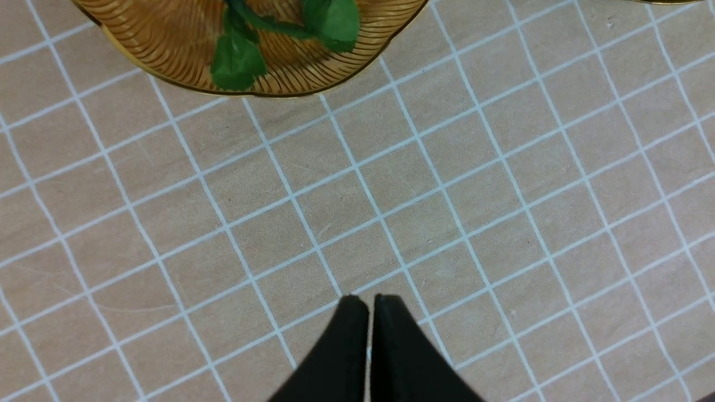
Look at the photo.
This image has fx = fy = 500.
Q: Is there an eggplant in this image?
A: No
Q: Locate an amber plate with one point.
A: (168, 61)
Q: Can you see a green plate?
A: No
